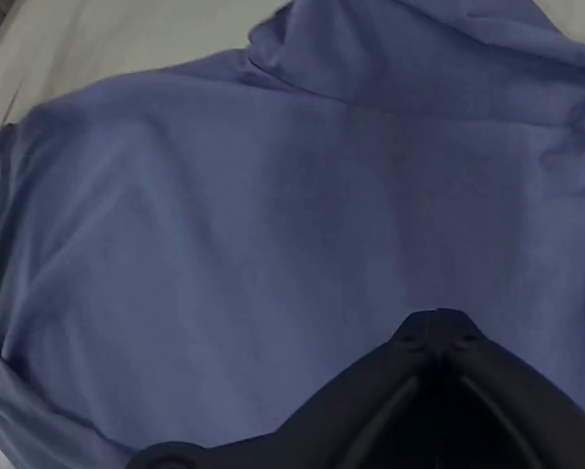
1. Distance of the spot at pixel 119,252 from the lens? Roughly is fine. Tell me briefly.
It's about 242mm away.
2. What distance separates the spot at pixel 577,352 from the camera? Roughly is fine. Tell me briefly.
Roughly 116mm from the viewpoint.
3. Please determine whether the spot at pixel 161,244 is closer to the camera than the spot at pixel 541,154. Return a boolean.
False
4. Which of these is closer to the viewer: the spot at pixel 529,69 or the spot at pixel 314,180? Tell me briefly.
Pretty sure it's the spot at pixel 529,69.
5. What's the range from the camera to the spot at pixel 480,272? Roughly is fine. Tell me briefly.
Roughly 140mm.
